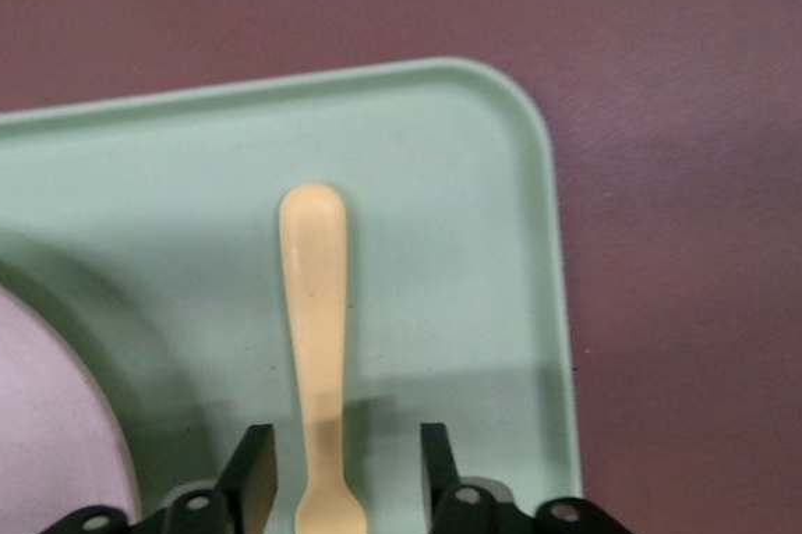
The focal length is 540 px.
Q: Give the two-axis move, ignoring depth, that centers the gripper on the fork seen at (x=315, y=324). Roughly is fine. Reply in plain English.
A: 1 cm to the left and 4 cm up to line up with the fork seen at (x=315, y=324).
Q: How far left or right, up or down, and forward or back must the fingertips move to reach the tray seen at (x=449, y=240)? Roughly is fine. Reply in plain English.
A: About 3 cm to the right, 6 cm up and 2 cm forward.
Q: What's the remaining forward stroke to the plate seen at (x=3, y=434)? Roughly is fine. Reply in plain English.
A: About 2 cm.
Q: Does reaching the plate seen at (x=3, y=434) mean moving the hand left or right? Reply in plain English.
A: Left for the plate seen at (x=3, y=434).
